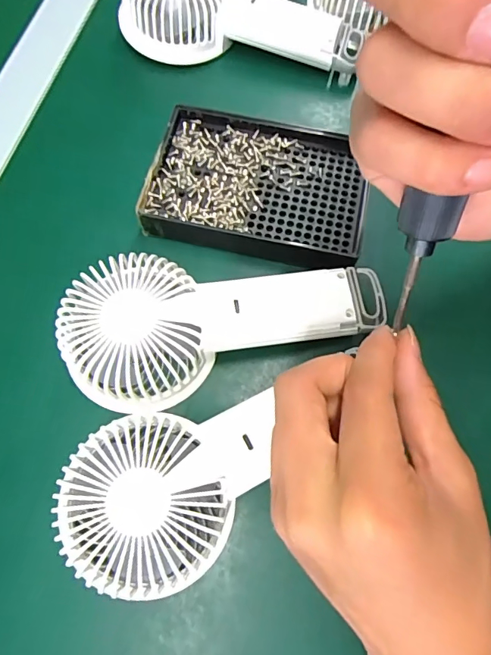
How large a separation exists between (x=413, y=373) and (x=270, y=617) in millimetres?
146

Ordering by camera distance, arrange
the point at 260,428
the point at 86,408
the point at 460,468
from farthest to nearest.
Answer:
1. the point at 86,408
2. the point at 260,428
3. the point at 460,468

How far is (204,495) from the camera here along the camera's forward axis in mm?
205

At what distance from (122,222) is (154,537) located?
0.647 ft

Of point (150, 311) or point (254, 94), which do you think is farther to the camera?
point (254, 94)

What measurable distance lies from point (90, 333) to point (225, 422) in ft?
0.28

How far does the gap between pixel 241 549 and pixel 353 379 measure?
0.12 m

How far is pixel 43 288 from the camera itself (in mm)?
281

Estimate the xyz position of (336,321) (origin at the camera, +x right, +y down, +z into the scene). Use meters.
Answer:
(0.051, -0.003, 0.245)

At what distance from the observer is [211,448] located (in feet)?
0.71

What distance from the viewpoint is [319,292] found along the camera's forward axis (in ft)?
0.82

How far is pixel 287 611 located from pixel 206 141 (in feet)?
0.93

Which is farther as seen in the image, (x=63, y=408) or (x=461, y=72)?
(x=63, y=408)

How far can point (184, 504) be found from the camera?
202mm

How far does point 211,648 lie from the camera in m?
0.22

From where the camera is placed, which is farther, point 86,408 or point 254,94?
point 254,94

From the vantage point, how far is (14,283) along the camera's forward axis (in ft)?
0.92

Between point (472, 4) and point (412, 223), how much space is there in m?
0.07

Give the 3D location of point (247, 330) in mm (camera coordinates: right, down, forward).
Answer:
(1, 2, 242)

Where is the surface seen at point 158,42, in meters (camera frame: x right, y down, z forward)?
(-0.063, -0.208, 0.323)

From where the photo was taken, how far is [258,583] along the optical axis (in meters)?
0.23

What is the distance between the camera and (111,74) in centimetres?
33.3

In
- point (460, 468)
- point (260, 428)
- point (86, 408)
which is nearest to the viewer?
point (460, 468)
